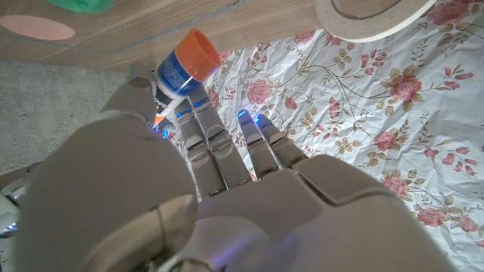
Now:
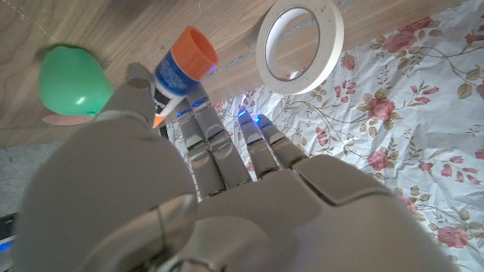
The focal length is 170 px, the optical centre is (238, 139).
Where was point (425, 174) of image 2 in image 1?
[428, 159]
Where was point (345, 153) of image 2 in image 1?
[354, 129]
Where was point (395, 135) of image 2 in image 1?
[410, 118]
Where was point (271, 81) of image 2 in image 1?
[332, 18]
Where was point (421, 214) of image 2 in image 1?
[411, 195]
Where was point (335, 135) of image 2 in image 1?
[348, 109]
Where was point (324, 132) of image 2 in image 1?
[337, 104]
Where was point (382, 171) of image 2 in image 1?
[386, 152]
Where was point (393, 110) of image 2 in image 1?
[418, 91]
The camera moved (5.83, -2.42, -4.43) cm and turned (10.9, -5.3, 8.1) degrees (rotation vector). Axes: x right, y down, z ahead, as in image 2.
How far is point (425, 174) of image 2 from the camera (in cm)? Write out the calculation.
In image 1: (428, 159)
Lens distortion: small
With the camera's turn undone = (428, 159) rotated by (-10.9, 5.3, -8.1) degrees = (477, 164)
Parallax in x = 477 − 425 = 52 px
Pixels from centre = 477 − 238 = 239 px
Depth = (focal length × move right − pixels from centre × move ahead) / parallax = (170 × 5.83 − 239 × (-4.43)) / 52 = (991.1 − (-1058.77)) / 52 = 2049.87 / 52 = 39.4 cm
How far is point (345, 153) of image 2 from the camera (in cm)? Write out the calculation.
In image 1: (354, 129)
Lens distortion: small
With the camera's turn undone = (354, 129) rotated by (-10.9, 5.3, -8.1) degrees = (378, 143)
Parallax in x = 378 − 345 = 33 px
Pixels from centre = 378 − 238 = 140 px
Depth = (focal length × move right − pixels from centre × move ahead) / parallax = (170 × 5.83 − 140 × (-4.43)) / 33 = (991.1 − (-620.2)) / 33 = 1611.3 / 33 = 48.8 cm
